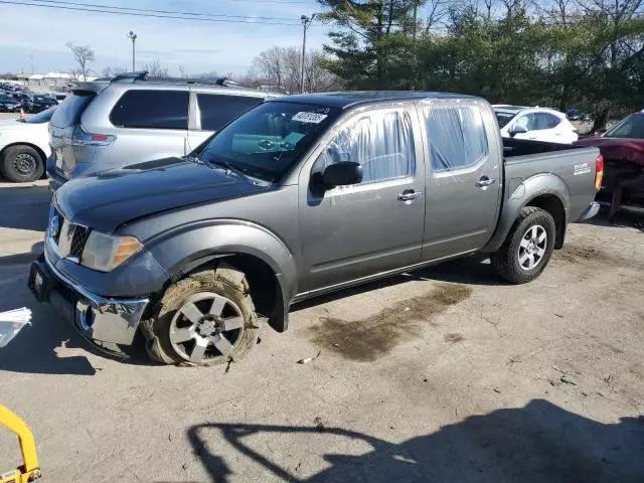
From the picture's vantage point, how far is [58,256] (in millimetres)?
3576

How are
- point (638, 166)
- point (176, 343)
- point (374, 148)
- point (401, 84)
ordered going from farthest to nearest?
point (401, 84) → point (638, 166) → point (374, 148) → point (176, 343)

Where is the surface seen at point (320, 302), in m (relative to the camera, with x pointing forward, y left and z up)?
(4.79, 0.01, -0.53)

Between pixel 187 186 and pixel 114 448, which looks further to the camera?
pixel 187 186

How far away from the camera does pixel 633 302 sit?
5.11 meters

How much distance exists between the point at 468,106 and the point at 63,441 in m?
3.93

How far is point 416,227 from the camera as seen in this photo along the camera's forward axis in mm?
4379

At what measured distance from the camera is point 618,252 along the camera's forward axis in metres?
6.77

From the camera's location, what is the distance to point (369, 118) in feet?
13.5

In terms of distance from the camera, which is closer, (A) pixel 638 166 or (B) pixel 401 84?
(A) pixel 638 166

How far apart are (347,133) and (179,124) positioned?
145 inches

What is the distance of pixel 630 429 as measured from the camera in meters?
3.18

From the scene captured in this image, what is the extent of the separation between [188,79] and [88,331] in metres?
5.19

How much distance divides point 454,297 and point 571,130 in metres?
10.3

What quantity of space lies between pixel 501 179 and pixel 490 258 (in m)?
0.89

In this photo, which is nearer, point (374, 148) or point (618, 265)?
point (374, 148)

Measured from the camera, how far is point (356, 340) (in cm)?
414

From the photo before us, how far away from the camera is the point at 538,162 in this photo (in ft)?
17.2

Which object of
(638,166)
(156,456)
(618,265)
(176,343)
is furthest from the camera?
(638,166)

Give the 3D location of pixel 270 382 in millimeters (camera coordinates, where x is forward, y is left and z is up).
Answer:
(3525, 333, -909)

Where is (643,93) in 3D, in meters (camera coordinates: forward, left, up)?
(22.47, -13.18, 6.08)

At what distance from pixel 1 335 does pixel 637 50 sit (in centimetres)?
2674

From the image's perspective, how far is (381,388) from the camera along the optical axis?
11.5ft
